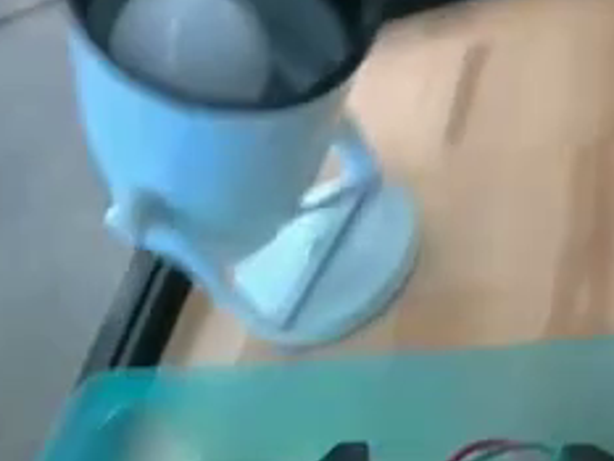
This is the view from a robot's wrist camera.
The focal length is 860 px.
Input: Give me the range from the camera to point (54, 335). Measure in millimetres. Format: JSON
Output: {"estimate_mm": 2100}
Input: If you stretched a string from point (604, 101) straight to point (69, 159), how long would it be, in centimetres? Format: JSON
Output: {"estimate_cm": 239.3}
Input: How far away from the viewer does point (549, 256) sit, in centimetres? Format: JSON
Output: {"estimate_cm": 37.1}
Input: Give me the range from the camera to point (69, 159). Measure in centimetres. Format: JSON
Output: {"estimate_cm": 265.4}
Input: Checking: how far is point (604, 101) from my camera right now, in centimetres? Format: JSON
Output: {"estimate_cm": 41.9}
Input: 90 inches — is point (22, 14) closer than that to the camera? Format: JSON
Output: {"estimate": false}
